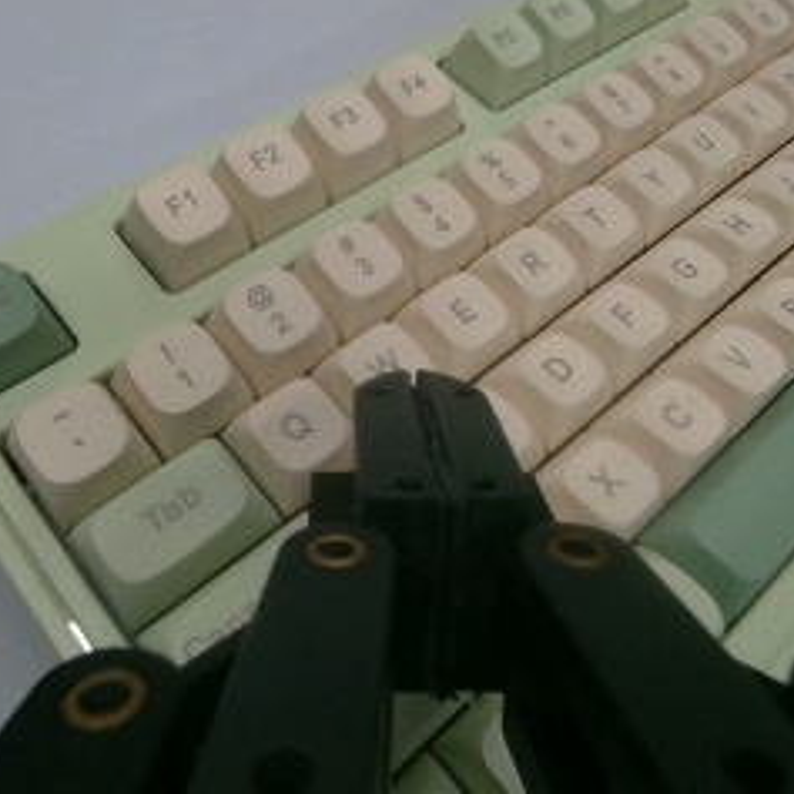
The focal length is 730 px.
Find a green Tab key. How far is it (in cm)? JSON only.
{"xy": [172, 510], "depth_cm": 10.7}
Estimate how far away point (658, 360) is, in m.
0.137
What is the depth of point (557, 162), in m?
0.149
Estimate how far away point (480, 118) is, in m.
0.162
